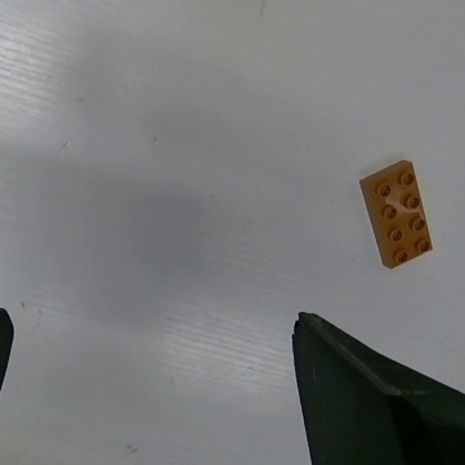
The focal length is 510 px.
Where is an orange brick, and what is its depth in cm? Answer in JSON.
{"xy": [397, 214], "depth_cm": 31.5}
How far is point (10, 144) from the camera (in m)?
0.275
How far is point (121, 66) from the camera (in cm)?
27.0
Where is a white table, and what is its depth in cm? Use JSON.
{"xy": [76, 146], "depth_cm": 28.0}
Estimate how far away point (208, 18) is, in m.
0.269
